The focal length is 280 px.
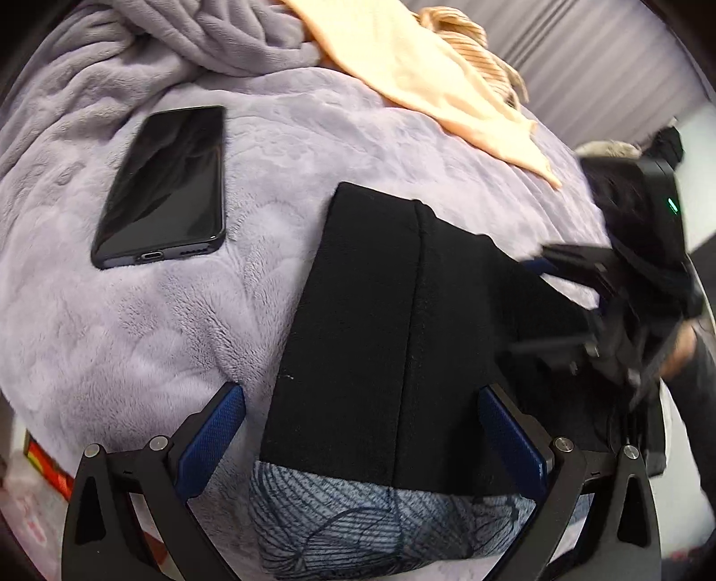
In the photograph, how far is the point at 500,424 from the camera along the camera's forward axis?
81mm

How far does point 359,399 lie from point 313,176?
0.121m

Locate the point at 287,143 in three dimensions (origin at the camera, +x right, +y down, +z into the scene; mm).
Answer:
(-45, -102, 149)

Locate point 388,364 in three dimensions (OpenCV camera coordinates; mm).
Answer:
(10, 21, 95)

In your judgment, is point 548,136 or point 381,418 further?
point 548,136

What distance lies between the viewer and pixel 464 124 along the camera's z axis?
0.288 m

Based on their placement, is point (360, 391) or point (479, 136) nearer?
point (360, 391)

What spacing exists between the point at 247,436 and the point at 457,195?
22.0cm

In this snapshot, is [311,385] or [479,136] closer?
[311,385]

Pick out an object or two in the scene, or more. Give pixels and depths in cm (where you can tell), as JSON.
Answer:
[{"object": "peach garment", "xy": [429, 76], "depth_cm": 27.9}, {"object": "striped cloth", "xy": [465, 39]}, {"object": "black smartphone", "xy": [165, 187], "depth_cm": 11.0}, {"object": "black pants", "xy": [402, 321]}]

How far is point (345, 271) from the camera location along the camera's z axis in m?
0.113

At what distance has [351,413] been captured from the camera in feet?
0.274

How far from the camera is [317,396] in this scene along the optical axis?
0.084 metres

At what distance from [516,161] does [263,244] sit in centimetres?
39.4

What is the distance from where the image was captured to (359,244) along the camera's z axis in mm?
121

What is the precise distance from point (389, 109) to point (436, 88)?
142 millimetres

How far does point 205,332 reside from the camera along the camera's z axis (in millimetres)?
95

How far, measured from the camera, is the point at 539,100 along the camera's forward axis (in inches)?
44.35
